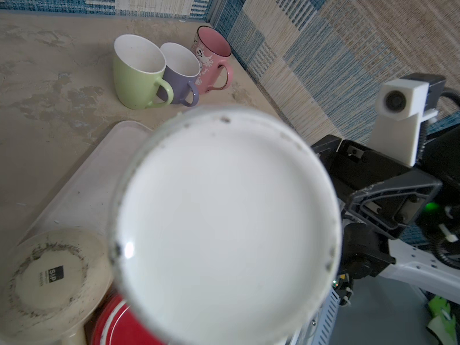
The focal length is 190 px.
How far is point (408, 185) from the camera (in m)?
0.171
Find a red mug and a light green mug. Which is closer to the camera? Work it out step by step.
Red mug: at (213, 40), depth ≈ 46.7 cm
Light green mug: at (138, 60), depth ≈ 37.0 cm
Depths: 37.0 < 46.7
Closer to the camera: light green mug
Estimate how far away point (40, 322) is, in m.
0.164
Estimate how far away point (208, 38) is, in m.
0.463
